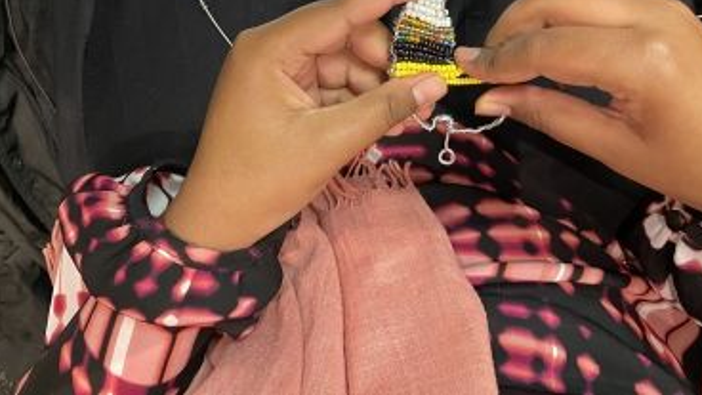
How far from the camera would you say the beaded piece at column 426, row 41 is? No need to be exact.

65 centimetres

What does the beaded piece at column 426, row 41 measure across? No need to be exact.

3 centimetres

